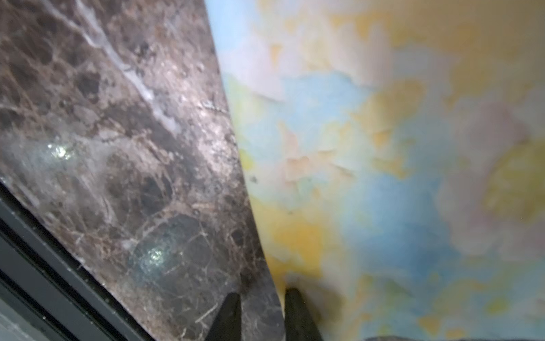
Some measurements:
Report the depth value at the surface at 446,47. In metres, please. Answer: about 0.063 metres
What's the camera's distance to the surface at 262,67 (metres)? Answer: about 0.068 metres
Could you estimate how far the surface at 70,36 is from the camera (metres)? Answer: about 0.072 metres
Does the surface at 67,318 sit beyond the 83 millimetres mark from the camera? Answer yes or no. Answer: yes
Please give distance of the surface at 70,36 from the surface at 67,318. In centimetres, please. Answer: about 13.3 centimetres
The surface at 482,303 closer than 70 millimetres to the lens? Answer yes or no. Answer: no
